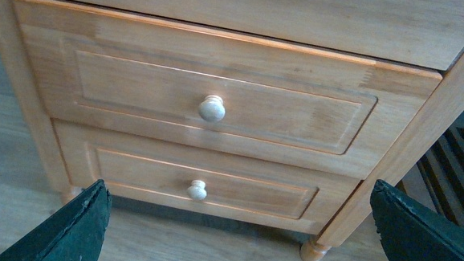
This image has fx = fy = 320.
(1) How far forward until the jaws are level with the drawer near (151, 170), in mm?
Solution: 238 mm
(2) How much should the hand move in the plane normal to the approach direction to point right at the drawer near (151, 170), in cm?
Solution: 7.9 cm left; 19.1 cm down
